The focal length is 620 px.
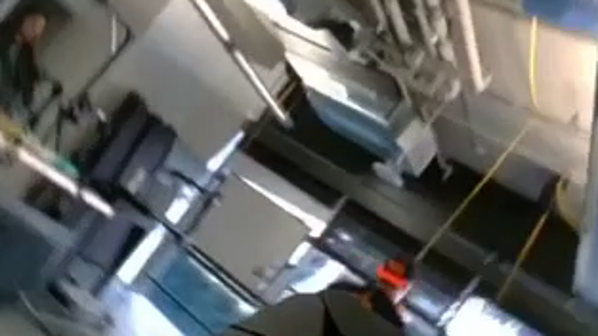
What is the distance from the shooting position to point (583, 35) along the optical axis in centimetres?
314.9

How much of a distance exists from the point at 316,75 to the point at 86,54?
65.37 inches

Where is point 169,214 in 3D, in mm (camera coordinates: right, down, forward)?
(-1012, 365, 4734)

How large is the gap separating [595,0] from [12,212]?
320.7 centimetres

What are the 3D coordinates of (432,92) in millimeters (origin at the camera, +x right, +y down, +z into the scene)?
(918, -517, 4420)

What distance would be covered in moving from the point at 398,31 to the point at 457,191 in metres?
1.35

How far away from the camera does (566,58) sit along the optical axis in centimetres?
343.3

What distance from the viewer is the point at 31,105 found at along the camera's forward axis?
370.5 centimetres

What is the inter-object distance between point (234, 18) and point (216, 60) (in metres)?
0.34

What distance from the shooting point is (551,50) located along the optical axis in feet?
11.35

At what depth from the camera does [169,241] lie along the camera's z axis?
15.936 feet

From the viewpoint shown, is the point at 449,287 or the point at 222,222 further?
the point at 222,222

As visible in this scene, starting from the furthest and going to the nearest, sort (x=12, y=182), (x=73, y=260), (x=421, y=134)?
1. (x=421, y=134)
2. (x=73, y=260)
3. (x=12, y=182)

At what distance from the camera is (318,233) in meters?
4.83

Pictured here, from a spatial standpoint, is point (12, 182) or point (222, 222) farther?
point (222, 222)

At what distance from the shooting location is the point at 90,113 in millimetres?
4068

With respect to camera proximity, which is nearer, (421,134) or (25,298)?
(25,298)

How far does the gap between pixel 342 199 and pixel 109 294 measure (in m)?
2.00

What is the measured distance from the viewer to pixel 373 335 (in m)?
0.09

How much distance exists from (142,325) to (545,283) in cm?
309.1

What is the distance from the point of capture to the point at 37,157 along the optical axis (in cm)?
358.6

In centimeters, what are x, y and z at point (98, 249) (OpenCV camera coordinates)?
(-149.2, 60.2, 447.6)

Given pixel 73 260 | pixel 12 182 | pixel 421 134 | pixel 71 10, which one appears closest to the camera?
pixel 12 182
